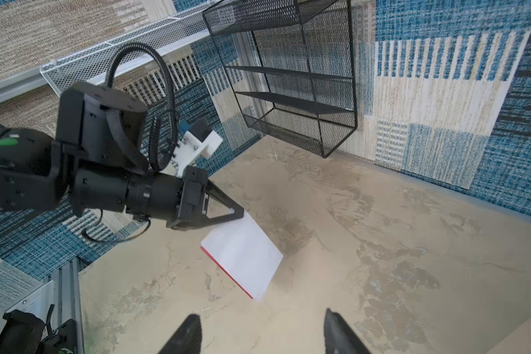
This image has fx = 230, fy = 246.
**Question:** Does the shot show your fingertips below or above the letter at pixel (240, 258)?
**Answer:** below

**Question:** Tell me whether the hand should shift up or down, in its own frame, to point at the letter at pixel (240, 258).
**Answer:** down

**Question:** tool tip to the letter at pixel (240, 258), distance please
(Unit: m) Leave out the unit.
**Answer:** 0.248

